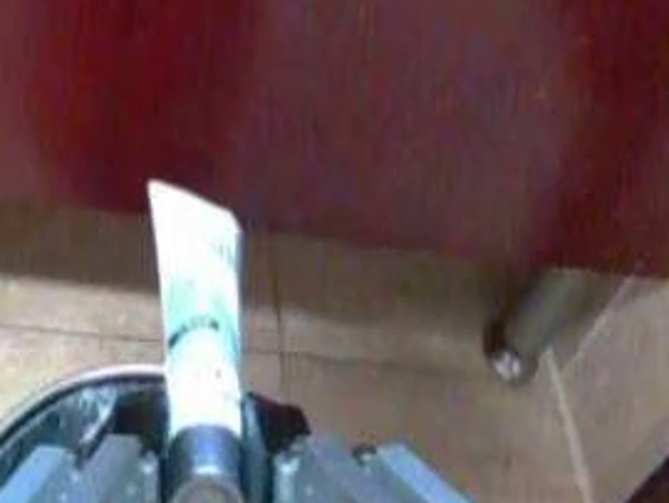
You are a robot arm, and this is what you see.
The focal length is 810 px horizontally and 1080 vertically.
> What's the z-distance of point x=377, y=174 from the camera? Measure in inches. No need to be exact. Say it as you would aloud.
twenty-two inches
> Compute the depth of point x=595, y=266 in camera coordinates. Measure in inches. No need to be exact. Say it as you would aloud.
twenty-six inches
> How far does point x=571, y=474 lie from the point of view of this shot? Measure in inches. No need to be exact. Say it as you would aloud.
thirty-one inches
> Looking at this photo, what's the depth of point x=476, y=422? Measure in inches. No need to be exact. Say it as you would aloud.
thirty-one inches
> Give the depth of point x=338, y=313 relative to the camera. Measure in inches. No need to be exact. Say it as you would aloud.
thirty-one inches
> Depth to point x=625, y=370, please. Measure in inches. No need to be exact. Say it as you would aloud.
twenty-eight inches
> How much distance separates the camera from point x=667, y=479? Measure in inches. No need to be exact. Say it as you would aloud.
twenty-six inches
